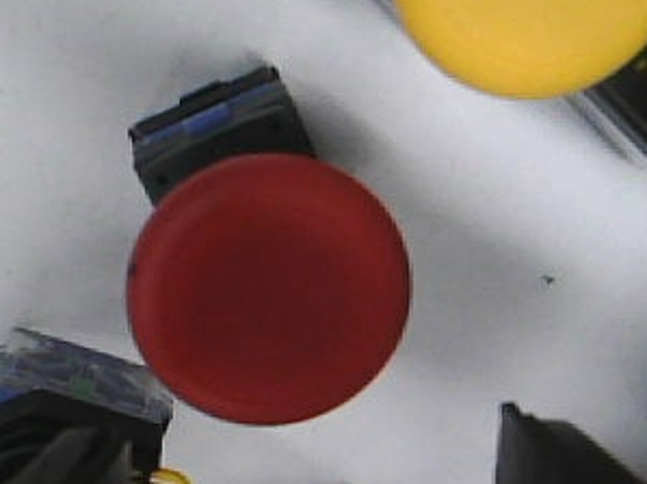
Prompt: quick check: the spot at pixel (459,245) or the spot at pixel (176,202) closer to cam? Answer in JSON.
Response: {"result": "spot at pixel (176,202)"}

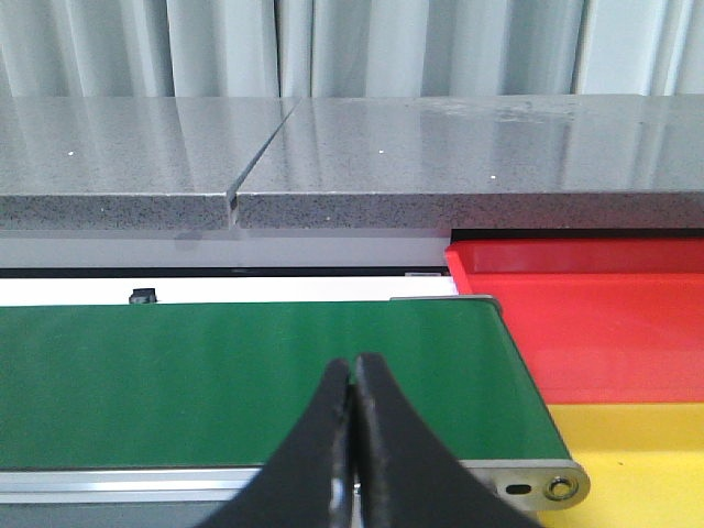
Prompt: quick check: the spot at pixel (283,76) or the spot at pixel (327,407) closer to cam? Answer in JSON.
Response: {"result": "spot at pixel (327,407)"}

